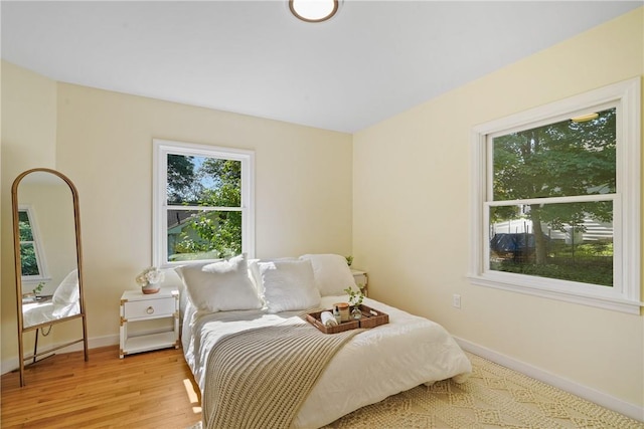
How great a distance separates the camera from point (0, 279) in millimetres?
2482

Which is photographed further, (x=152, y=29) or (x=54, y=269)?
(x=54, y=269)

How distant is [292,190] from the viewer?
397 centimetres

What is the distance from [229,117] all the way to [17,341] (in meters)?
2.85

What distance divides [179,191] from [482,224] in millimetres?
3150

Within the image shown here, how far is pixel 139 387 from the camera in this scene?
89.7 inches

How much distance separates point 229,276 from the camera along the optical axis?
2.74m

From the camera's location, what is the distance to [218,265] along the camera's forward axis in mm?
2809

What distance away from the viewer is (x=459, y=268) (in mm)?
2943

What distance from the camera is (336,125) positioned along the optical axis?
13.3 feet

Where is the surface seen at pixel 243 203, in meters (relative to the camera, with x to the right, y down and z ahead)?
(-0.96, -0.13, 3.71)

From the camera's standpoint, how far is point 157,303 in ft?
9.37

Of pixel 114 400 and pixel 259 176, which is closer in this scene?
pixel 114 400

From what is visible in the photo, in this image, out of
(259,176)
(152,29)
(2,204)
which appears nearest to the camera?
(152,29)

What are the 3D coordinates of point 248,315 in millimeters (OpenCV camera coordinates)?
(-603, 829, 2479)

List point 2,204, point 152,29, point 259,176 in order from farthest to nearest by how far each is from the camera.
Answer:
point 259,176 → point 2,204 → point 152,29

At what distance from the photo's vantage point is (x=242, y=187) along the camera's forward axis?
12.2ft

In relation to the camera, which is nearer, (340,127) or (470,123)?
(470,123)

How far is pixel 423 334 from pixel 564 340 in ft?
3.51

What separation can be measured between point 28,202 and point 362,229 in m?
3.49

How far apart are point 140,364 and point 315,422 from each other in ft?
6.01

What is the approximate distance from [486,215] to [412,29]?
1716 millimetres

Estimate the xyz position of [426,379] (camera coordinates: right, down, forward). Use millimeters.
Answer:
(700, 1109, 2043)
